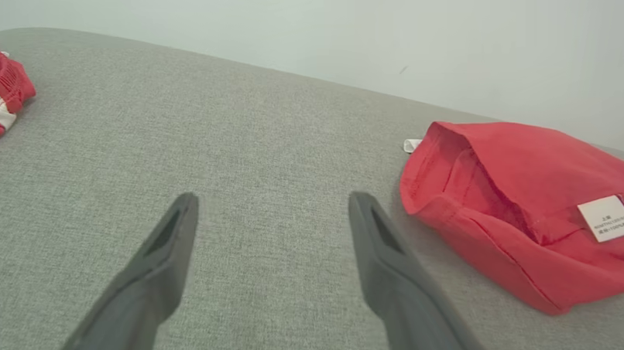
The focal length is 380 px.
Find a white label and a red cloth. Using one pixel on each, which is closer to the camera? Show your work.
White label: pixel (611, 222), depth: about 25.6 cm
Red cloth: pixel (501, 178), depth: about 28.5 cm
Depths: 25.6 < 28.5
Closer to the camera: white label
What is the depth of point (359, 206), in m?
0.103
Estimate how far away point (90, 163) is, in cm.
25.3
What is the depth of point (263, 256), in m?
0.224
